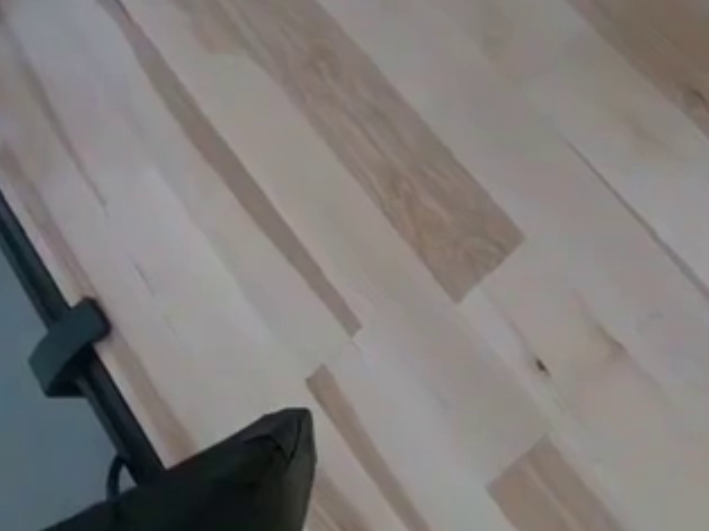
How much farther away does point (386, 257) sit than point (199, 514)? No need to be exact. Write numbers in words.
thirty centimetres

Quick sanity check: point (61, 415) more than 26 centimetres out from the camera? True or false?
true

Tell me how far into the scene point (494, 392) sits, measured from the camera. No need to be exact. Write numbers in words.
thirty-three centimetres

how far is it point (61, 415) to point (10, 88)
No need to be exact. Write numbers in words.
twenty-two centimetres

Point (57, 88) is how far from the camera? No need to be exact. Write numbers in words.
fifty-two centimetres

